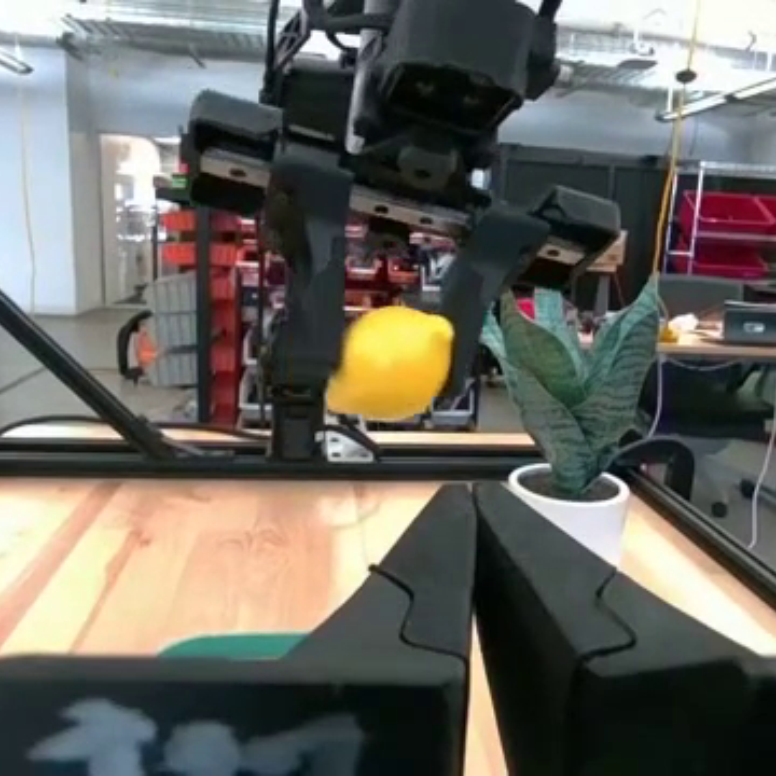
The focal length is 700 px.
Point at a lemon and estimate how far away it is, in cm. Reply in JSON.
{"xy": [399, 341], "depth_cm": 25.8}
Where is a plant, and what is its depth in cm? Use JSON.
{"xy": [576, 389], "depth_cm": 49.4}
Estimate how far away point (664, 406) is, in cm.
284.2
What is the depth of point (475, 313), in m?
0.282
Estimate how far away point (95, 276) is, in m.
5.301
